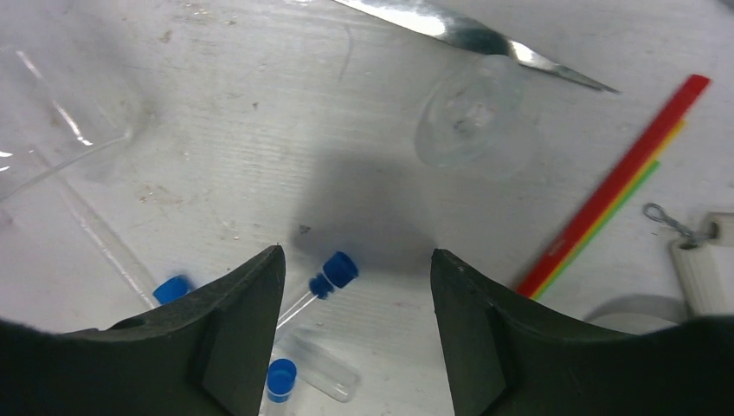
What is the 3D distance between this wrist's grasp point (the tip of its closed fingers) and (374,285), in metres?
0.02

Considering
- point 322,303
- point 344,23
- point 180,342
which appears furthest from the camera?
point 322,303

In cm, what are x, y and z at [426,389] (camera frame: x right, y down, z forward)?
(3.0, 8.9, 18.3)

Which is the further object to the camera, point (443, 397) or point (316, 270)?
point (443, 397)

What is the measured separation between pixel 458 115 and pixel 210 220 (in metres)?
0.11

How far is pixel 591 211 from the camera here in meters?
0.14

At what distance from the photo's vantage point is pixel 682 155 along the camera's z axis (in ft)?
0.41

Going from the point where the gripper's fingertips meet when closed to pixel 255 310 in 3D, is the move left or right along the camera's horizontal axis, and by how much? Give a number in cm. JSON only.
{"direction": "left", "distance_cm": 2.8}

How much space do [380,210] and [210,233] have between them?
0.247ft

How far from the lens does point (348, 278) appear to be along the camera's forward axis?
152mm

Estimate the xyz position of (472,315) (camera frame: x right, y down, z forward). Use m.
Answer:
(0.027, 0.027, 0.093)

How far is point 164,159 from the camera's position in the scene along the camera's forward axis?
15.1cm

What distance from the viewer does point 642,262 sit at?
0.14 m

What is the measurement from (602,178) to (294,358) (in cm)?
15.5

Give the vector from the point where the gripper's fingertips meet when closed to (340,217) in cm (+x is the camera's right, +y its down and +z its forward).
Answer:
(-0.7, -1.4, 0.2)

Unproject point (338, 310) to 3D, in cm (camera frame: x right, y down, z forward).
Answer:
(-1.2, 4.7, 17.1)

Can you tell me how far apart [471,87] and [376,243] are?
6.9 centimetres

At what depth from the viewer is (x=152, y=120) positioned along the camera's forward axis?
14.5 cm

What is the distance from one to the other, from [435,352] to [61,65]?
194 mm

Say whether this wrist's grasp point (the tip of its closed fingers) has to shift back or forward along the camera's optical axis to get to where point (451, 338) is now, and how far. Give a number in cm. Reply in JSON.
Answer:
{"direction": "back", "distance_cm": 3.6}

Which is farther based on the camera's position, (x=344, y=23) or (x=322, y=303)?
(x=322, y=303)

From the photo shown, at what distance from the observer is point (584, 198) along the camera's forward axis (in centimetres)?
13.6

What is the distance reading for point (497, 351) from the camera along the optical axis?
7.5 centimetres

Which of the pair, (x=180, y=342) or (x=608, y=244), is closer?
(x=180, y=342)

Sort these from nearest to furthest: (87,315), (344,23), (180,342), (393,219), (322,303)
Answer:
(180,342) < (344,23) < (393,219) < (322,303) < (87,315)

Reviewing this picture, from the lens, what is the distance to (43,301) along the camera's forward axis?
0.633 feet

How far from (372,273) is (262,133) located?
7.2cm
